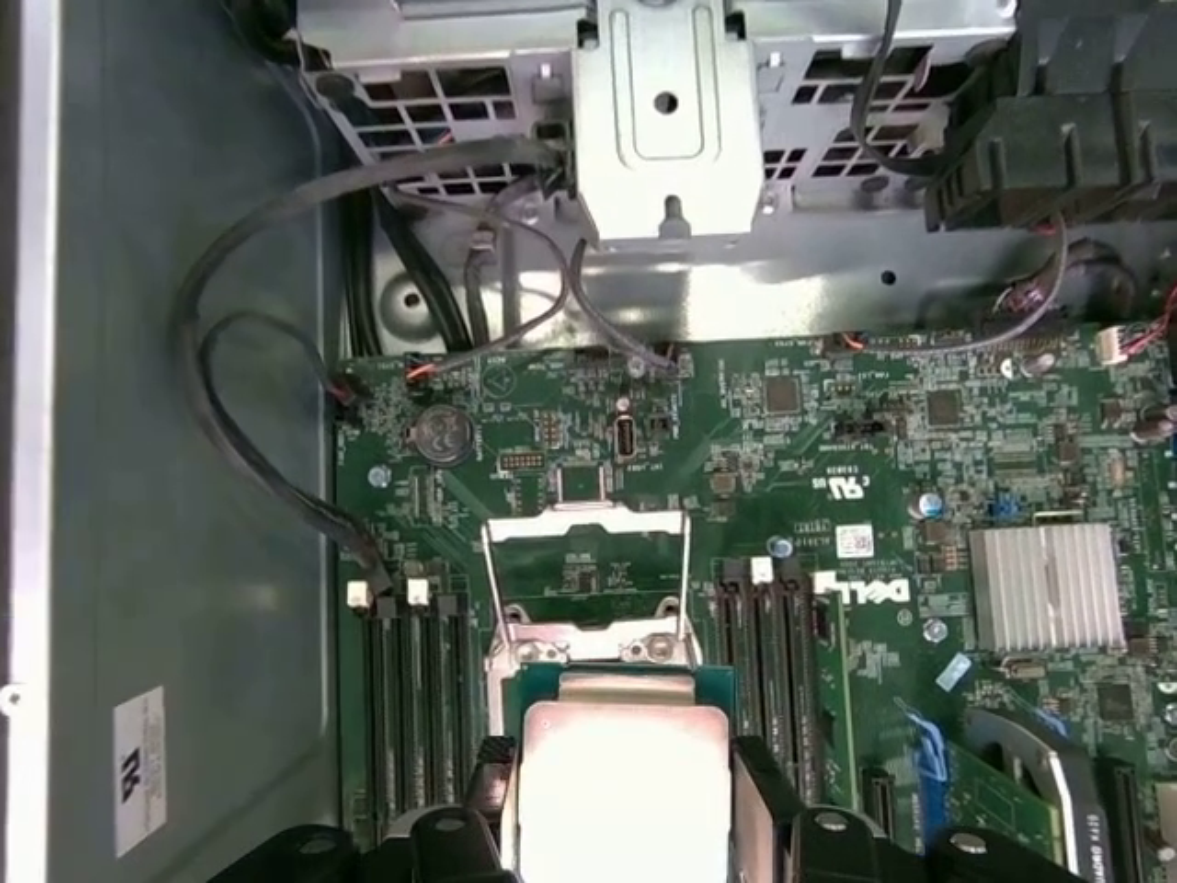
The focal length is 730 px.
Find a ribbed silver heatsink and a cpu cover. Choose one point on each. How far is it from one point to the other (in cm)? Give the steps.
Ribbed silver heatsink: at (1043, 585), depth ≈ 24.5 cm
Cpu cover: at (589, 642), depth ≈ 24.8 cm
Difference in the image plane ≈ 15.6 cm
Depth difference = 24.8 - 24.5 = 0.3 cm
Straight-line distance = sqrt(difference in the image plane^2 + depth difference^2) = sqrt(15.6^2 + 0.3^2) = 15.6 cm
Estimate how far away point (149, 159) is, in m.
0.162
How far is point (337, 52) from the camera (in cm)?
19.3
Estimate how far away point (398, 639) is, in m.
0.251
